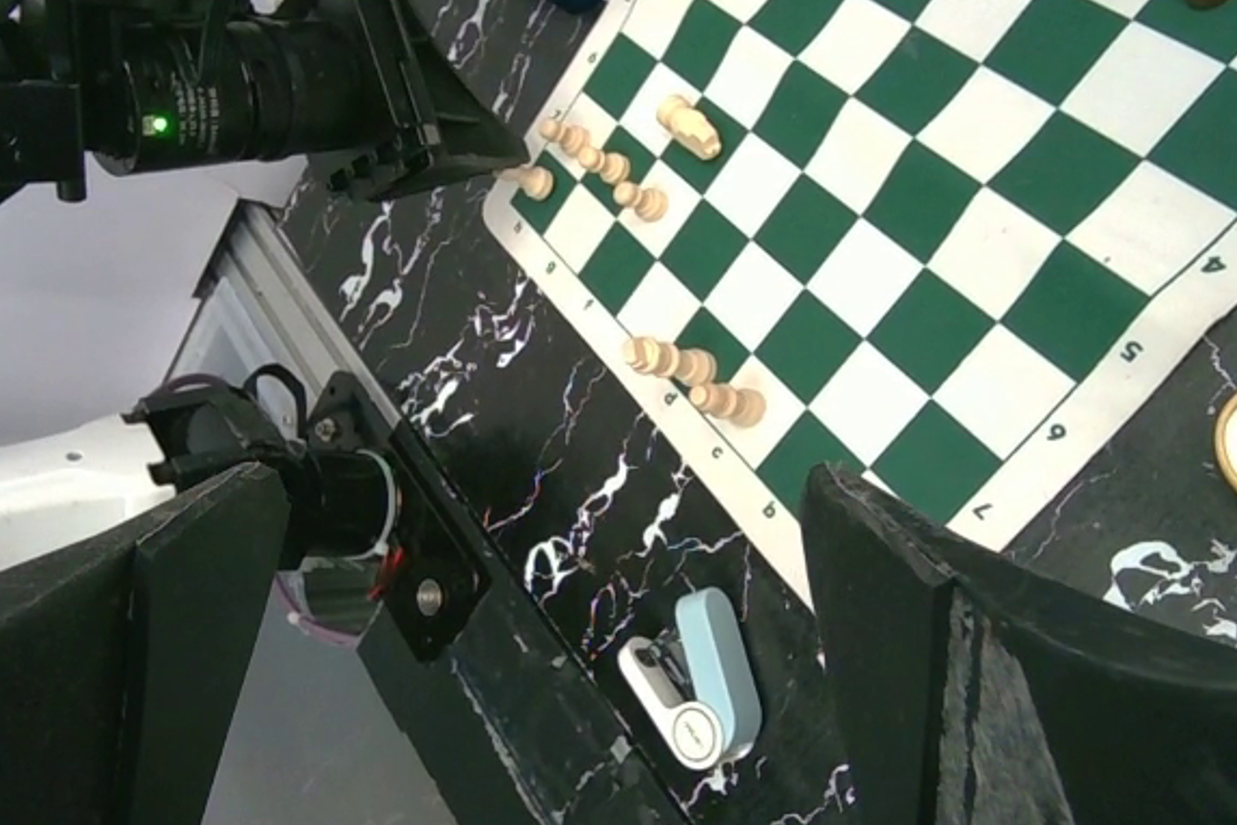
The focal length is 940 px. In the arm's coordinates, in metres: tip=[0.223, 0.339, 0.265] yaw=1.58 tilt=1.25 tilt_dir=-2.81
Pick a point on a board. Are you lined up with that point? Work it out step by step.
Board: pixel (1024, 171)
Going straight down, the gripper lands at: (1030, 549)
Error right in the image: about 0.016 m
Error up in the image: about 0.137 m
Image right, in the arm's axes = (cos(yaw), sin(yaw)) = (cos(1.58), sin(1.58)) = (-0.009, 1.000)
Image up, in the arm's axes = (-sin(yaw), cos(yaw)) = (-1.000, -0.009)
Move = error right * image right + error up * image up = 0.016 * (-0.009, 1.000) + 0.137 * (-1.000, -0.009) = (-0.137, 0.015) m
Target = tip + move = (0.223, 0.339) + (-0.137, 0.015) = (0.086, 0.354) m
Distance to move = sqrt((-0.137)^2 + 0.015^2) = 0.138 m
Lined up (within 0.02 m)? 0.138 >= 0.02, so no
